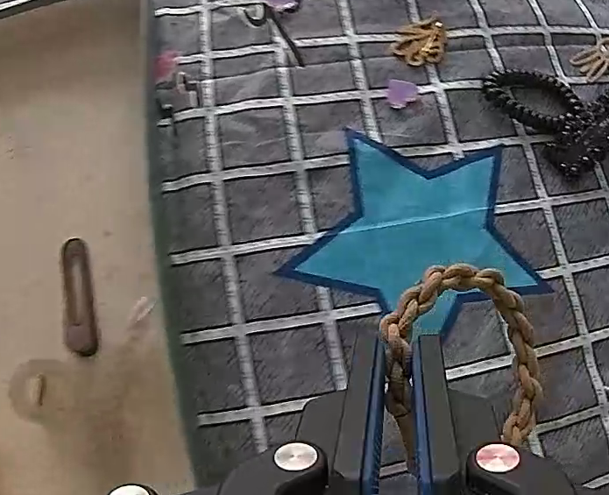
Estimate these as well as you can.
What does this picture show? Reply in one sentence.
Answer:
A gripper is at a tan braided loop over a dark grey cloth with a white grid, with a blue star shape and several small accessories lying around.
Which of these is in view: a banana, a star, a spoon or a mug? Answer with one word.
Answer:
Star
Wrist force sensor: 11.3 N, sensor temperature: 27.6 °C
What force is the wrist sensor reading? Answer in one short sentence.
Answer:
The wrist force sensor reads 11.3 N.
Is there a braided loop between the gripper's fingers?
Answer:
Yes, a tan one.
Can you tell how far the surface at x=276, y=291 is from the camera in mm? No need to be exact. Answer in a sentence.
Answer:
The surface at x=276, y=291 sits about 264 mm away.
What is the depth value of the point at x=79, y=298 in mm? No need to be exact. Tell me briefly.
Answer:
Somewhere near 255 mm.
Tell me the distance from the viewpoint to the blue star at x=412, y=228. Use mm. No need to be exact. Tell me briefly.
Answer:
273 mm, roughly.
